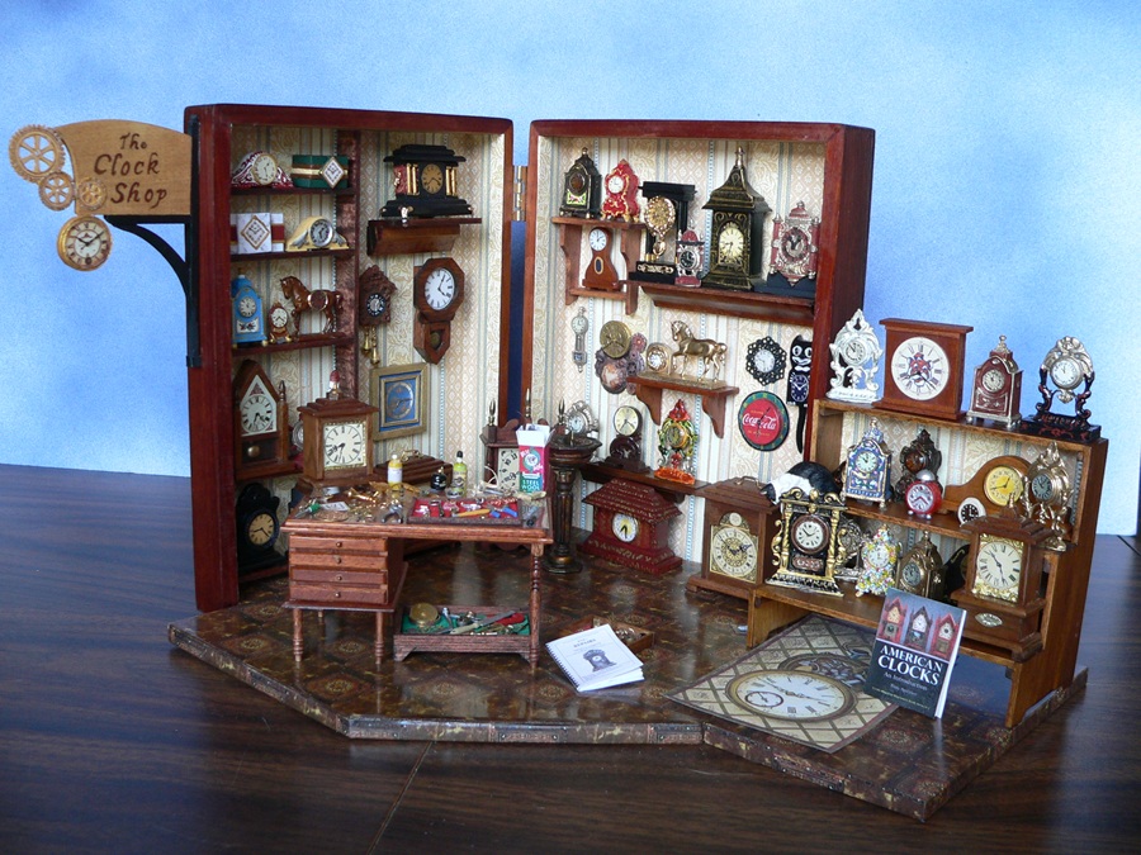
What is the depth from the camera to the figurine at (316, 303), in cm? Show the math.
Edge pixels: (283, 295), (342, 295)
Real span across the line of sight ≈ 3.0 cm
Apparent span = 342 - 283 = 59 px
Focal length ≈ 1190 px
Distance = focal length * real span / apparent span = 1190 * 3.0 / 59 = 60.5 cm
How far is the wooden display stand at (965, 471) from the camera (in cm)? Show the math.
Edge pixels: (750, 594), (1080, 639)
Real span across the line of sight ≈ 13.9 cm
Apparent span = sqrt((1080 - 750)^2 + (639 - 594)^2) = 333 px
Distance = focal length * real span / apparent span = 1190 * 13.9 / 333 = 49.7 cm
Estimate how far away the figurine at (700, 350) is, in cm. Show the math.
Edge pixels: (683, 321), (683, 374)
Real span across the line of sight ≈ 3.0 cm
Apparent span = 374 - 321 = 53 px
Distance = focal length * real span / apparent span = 1190 * 3.0 / 53 = 67.4 cm
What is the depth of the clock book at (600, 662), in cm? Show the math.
Edge pixels: (545, 645), (643, 679)
Real span across the line of sight ≈ 4.7 cm
Apparent span = sqrt((643 - 545)^2 + (679 - 645)^2) = 104 px
Distance = focal length * real span / apparent span = 1190 * 4.7 / 104 = 53.8 cm
